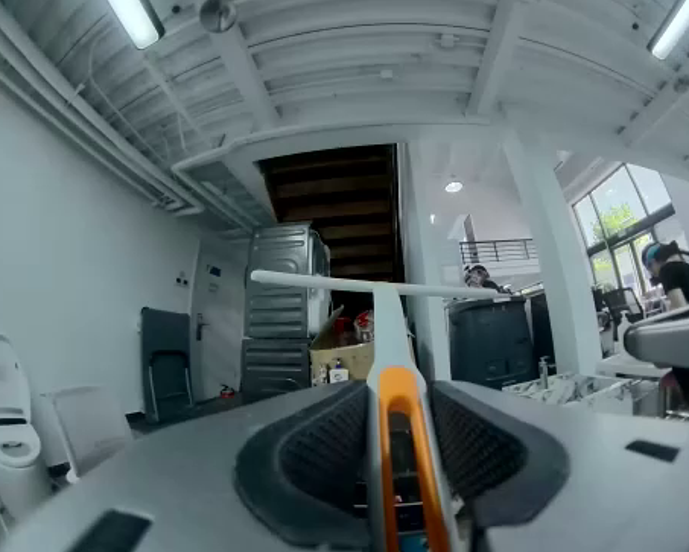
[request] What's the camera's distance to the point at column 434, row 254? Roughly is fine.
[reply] About 1.4 metres
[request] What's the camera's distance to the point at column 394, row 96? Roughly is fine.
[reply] About 1.5 metres
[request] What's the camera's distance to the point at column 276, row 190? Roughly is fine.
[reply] About 2.4 metres
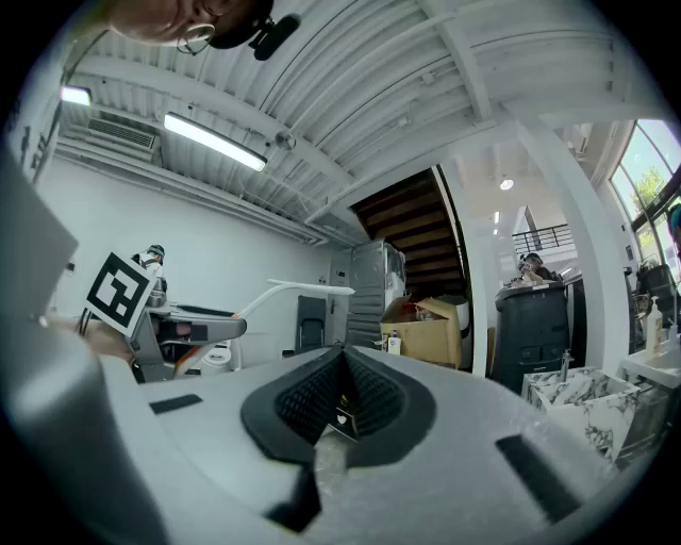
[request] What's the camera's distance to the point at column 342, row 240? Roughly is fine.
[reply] About 3.4 metres
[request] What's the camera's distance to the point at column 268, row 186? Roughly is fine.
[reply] About 2.3 metres
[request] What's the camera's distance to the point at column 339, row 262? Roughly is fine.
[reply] About 4.1 metres
